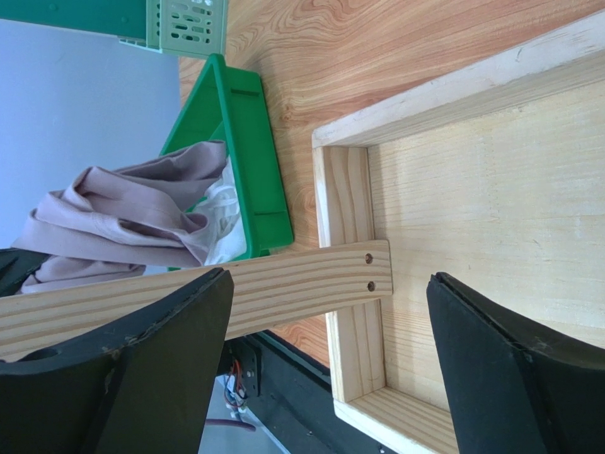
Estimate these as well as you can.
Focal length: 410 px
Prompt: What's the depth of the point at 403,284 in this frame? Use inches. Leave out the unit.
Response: 12.6

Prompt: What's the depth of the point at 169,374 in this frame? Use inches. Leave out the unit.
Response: 3.8

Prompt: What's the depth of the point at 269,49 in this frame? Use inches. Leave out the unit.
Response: 19.0

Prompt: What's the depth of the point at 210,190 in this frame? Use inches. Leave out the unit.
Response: 20.5

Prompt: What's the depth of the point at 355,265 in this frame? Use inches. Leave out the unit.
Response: 12.2

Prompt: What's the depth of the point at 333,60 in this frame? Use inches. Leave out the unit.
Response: 15.0

